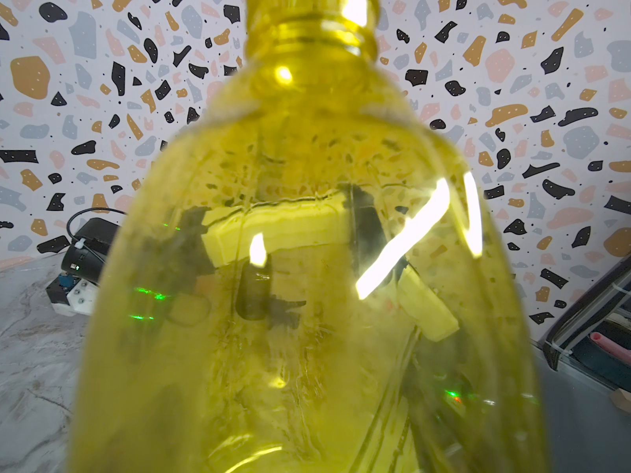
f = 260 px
The photo places the spot at (x=582, y=402) at a depth of 60 cm.
Comparing the spot at (x=26, y=154) and the spot at (x=600, y=80), the smaller distance from the camera belongs to the spot at (x=26, y=154).
The camera sees the spot at (x=532, y=291) at a depth of 69 cm.
In this photo, of the spot at (x=450, y=31) and the spot at (x=75, y=207), the more distant one is the spot at (x=450, y=31).
As far as I can tell, the spot at (x=31, y=33) is 42 cm from the camera.
